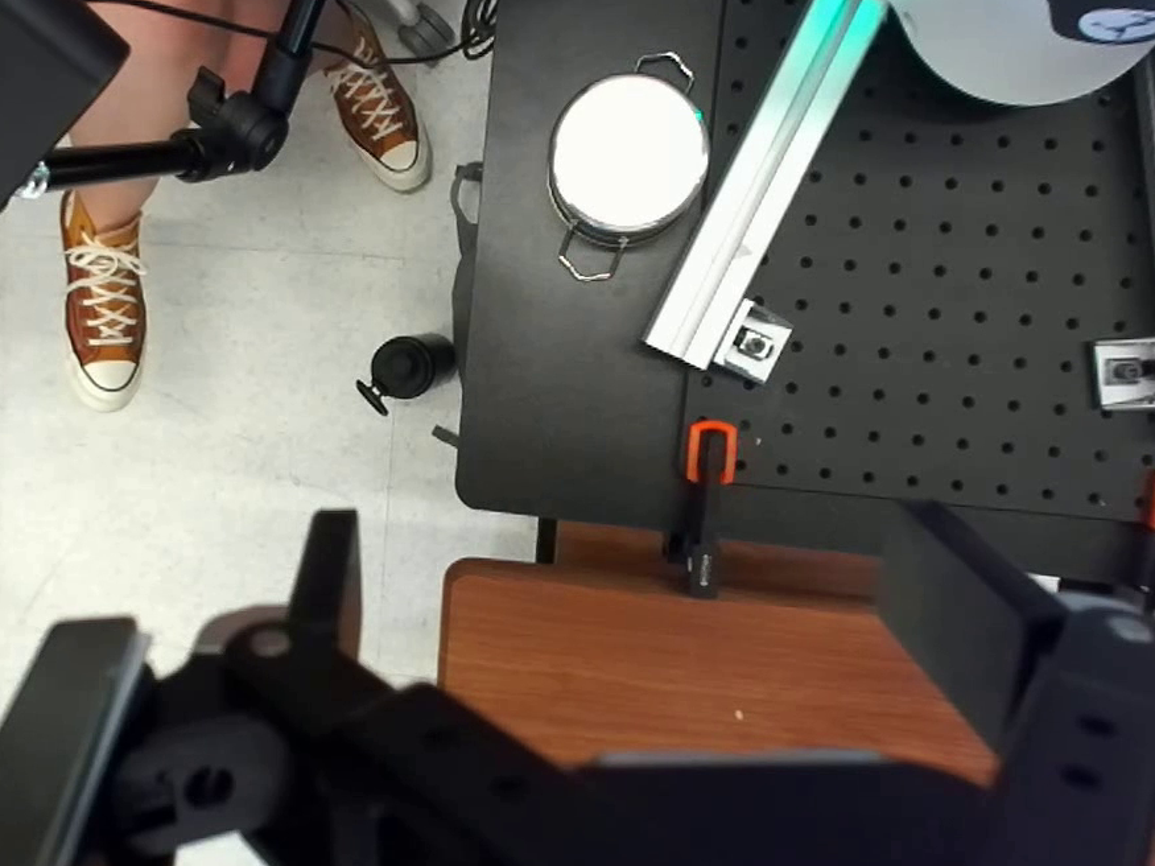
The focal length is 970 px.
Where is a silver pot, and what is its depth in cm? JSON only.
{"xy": [631, 144], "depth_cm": 52.1}
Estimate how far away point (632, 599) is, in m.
0.626
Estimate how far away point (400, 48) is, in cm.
142.9
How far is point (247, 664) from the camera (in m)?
0.113
